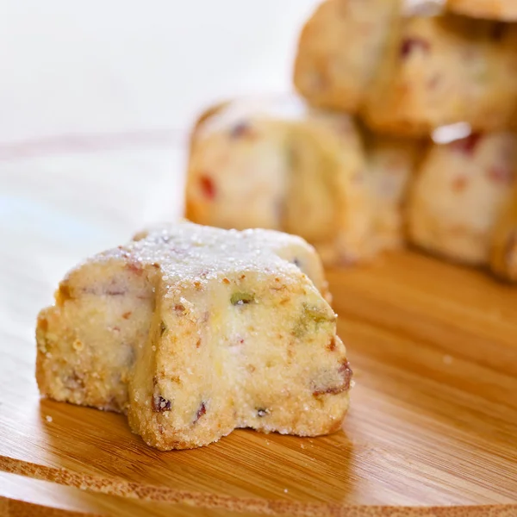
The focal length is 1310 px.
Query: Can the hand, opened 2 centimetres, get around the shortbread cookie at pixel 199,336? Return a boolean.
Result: false
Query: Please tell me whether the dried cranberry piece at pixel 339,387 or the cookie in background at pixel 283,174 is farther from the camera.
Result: the cookie in background
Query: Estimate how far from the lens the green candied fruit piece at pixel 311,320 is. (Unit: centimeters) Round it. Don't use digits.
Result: eighteen centimetres
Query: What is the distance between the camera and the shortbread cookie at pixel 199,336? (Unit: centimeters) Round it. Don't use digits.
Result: seventeen centimetres
